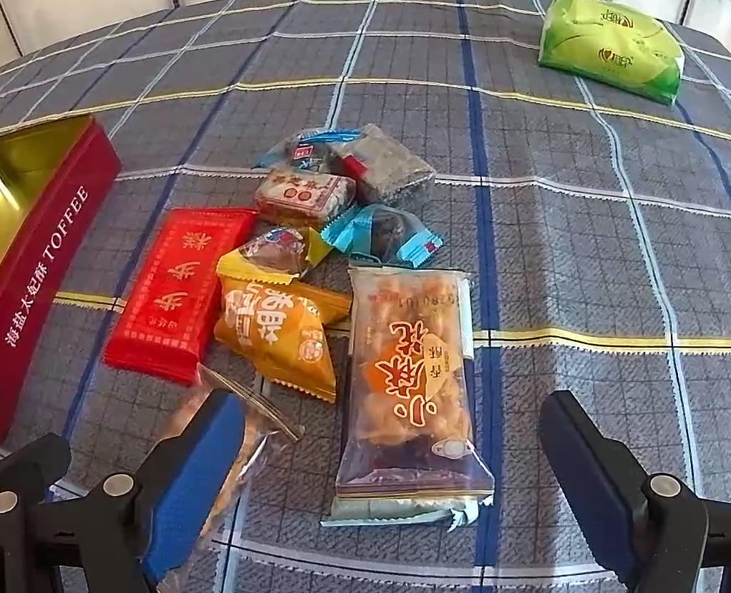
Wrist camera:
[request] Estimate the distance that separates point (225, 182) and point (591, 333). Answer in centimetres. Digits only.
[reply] 24
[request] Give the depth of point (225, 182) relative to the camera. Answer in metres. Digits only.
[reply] 0.28
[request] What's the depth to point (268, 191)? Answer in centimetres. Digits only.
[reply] 23
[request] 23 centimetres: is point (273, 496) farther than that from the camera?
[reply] no
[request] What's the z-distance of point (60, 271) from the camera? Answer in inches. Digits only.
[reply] 9
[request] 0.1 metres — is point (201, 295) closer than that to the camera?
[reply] no
